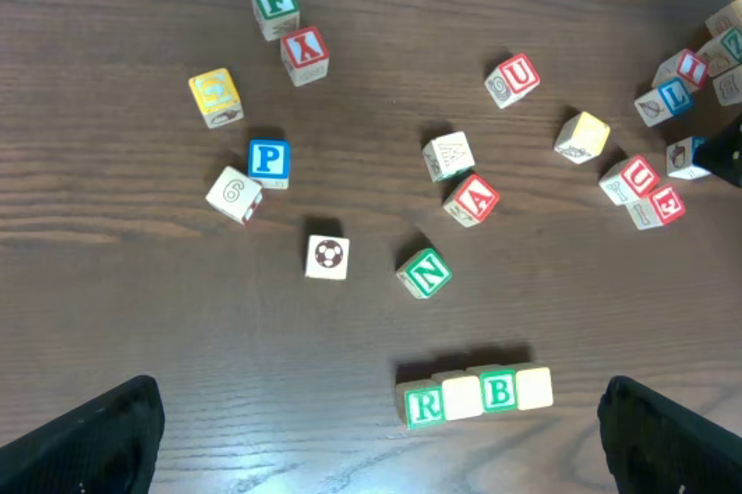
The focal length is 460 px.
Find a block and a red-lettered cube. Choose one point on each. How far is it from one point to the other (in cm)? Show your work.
Block: at (214, 90), depth ≈ 33.9 cm
Red-lettered cube: at (474, 198), depth ≈ 36.7 cm
Offset across the image ≈ 21.6 cm
Depth offset = 36.7 - 33.9 = 2.8 cm
Straight-line distance = √(offset across the image² + depth offset²) = √(21.6² + 2.8²) = 21.8 cm
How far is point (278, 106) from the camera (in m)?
0.378
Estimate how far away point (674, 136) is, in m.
0.450
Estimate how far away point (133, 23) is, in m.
0.365
